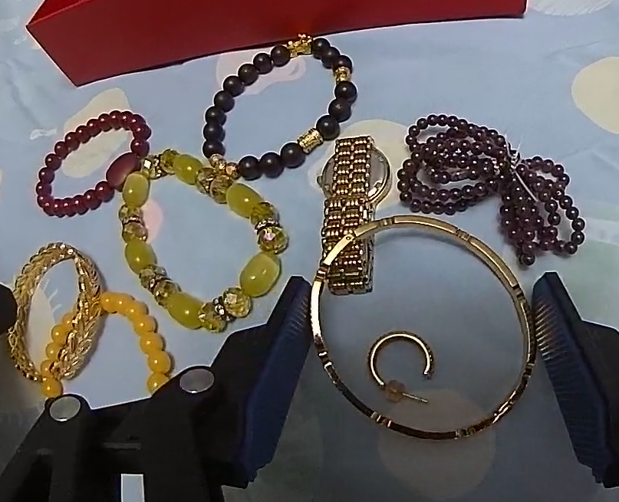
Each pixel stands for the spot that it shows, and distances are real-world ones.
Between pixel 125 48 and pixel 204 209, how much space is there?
10.3cm

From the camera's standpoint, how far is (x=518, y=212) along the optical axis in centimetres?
12.0

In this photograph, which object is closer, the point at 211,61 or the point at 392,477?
the point at 392,477

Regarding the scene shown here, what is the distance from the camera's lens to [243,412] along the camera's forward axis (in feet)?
0.260

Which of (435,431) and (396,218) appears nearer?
(435,431)

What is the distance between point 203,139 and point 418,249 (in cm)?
9.8

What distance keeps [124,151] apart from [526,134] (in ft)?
0.538

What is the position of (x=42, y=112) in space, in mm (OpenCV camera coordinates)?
(-163, -71, 243)

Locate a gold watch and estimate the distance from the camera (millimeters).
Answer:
[353, 222], 139 millimeters

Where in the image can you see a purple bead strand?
(498, 184)

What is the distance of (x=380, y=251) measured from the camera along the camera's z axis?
0.137m

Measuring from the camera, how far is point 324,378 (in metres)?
0.129

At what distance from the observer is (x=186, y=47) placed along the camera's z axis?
0.202 meters

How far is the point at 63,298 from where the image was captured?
17.6 centimetres

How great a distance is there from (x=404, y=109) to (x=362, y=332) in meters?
0.078

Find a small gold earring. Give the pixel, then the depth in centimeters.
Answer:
[403, 356], 12.3 centimeters

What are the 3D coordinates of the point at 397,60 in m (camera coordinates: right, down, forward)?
(0.032, -0.071, 0.167)

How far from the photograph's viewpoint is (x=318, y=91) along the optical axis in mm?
173

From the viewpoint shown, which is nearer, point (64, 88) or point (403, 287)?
point (403, 287)

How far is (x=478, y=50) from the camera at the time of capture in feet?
0.511
